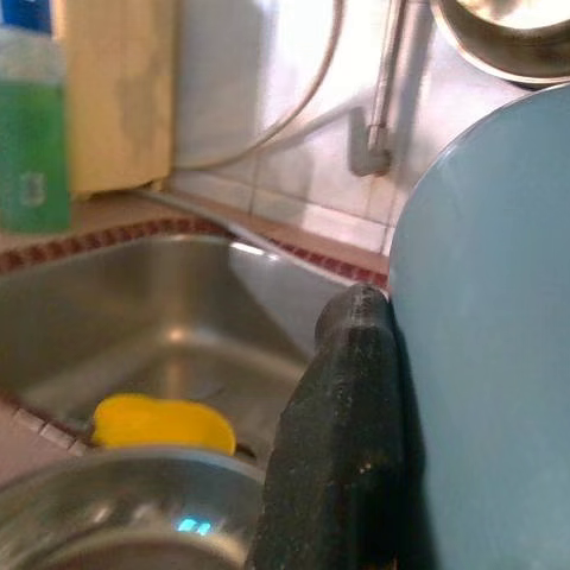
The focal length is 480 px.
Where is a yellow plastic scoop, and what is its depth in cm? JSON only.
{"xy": [128, 418], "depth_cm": 39.2}
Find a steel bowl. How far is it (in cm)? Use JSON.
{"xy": [534, 42], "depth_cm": 41.2}
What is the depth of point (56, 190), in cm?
44.3
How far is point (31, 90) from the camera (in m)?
0.403
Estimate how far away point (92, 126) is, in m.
0.501
